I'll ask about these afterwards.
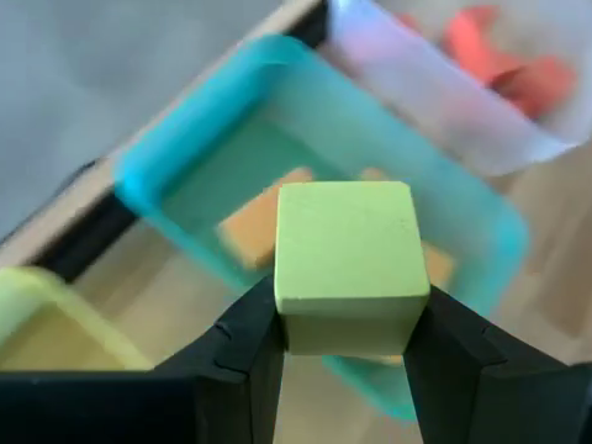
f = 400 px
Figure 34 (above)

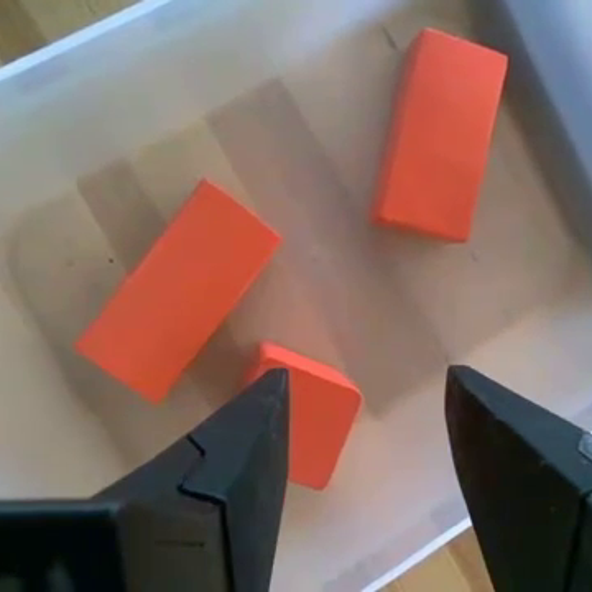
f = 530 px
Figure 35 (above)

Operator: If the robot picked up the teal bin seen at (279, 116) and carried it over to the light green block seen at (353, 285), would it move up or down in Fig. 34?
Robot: Down.
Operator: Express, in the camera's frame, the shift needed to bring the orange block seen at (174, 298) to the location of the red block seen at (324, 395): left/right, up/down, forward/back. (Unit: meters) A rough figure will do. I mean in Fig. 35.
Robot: 0.04 metres to the right, 0.03 metres down, 0.00 metres forward.
